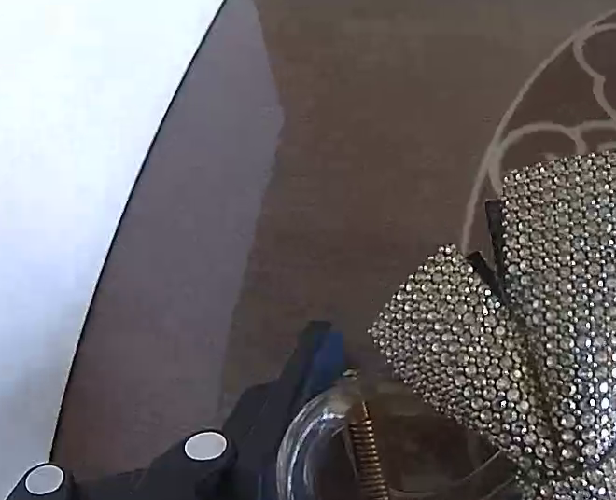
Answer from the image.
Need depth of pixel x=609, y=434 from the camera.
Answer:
roughly 2.9 in
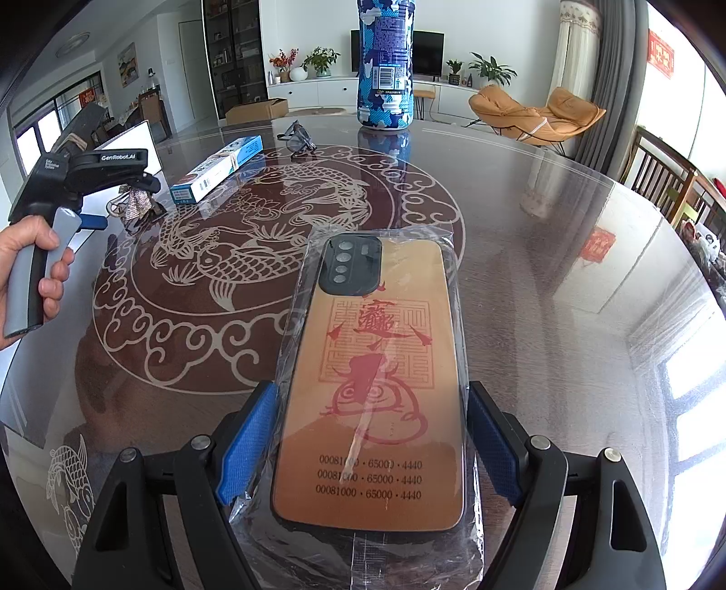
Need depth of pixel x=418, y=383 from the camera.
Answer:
roughly 4.0 in
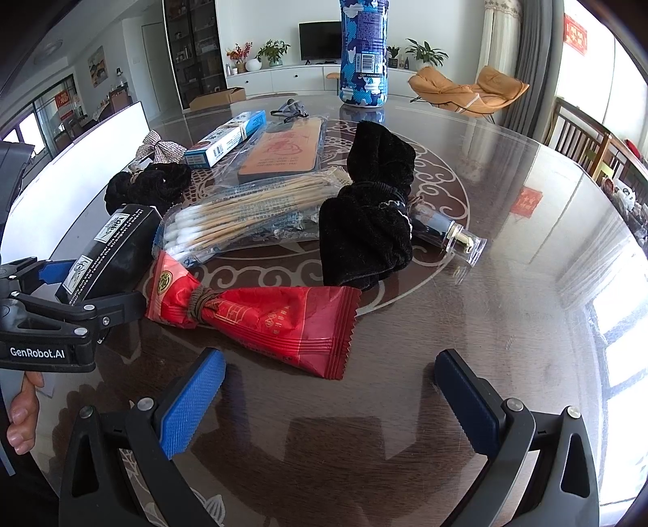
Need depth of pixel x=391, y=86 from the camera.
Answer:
roughly 75.5 in
